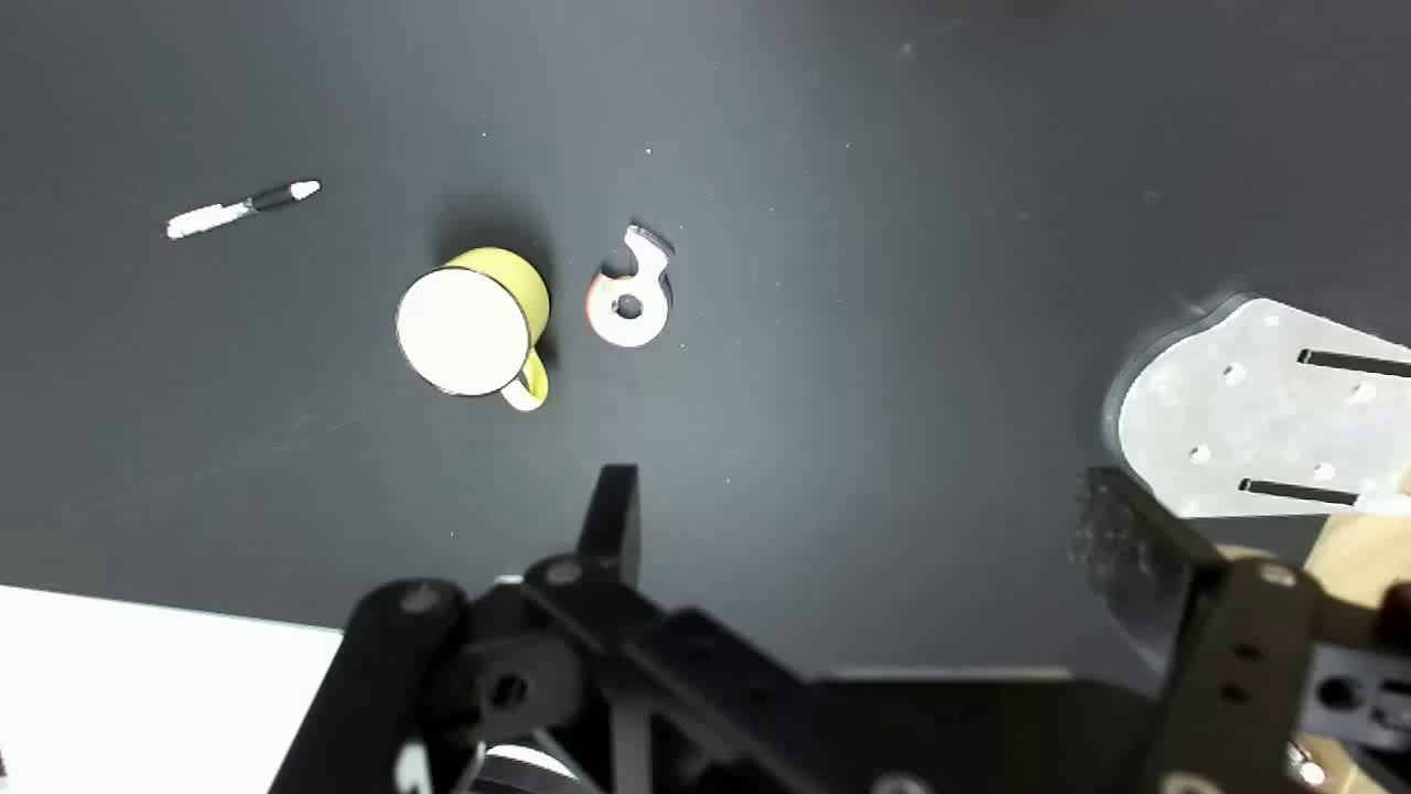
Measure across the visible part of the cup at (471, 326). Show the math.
True size ≈ 10.7 cm
Endpoints: (471, 395), (473, 251)
Size in the image = √((473 − 471)² + (395 − 251)²) = 144 px
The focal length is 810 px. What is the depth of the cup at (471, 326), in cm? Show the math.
Distance from the camera = focal length × true size / size in the image = 810 × 10.7 / 144 = 60.2 cm
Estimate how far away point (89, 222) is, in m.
0.63
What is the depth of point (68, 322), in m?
0.67
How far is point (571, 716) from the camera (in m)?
0.12
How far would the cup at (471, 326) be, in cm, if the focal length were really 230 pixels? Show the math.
Distance from the camera = focal length × true size / size in the image = 230 × 10.7 / 144 = 17.1 cm
